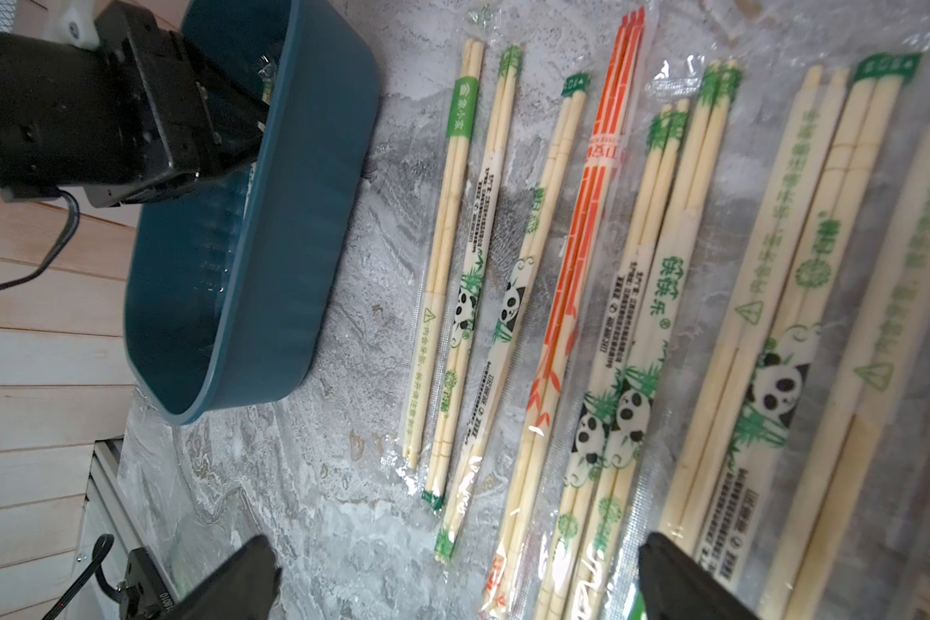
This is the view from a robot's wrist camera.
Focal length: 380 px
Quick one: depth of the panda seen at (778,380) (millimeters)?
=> Somewhere near 114mm.
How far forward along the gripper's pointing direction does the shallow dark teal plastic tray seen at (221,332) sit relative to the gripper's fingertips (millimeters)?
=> About 105mm, forward only.
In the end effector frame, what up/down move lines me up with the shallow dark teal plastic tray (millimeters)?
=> Looks like 7mm up.
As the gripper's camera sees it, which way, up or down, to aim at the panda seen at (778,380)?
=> Shift up.
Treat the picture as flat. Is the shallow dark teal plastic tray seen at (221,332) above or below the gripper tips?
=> The shallow dark teal plastic tray seen at (221,332) appears above the gripper tips in the picture.
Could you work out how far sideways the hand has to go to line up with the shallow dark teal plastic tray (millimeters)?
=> I'd say 119mm left.
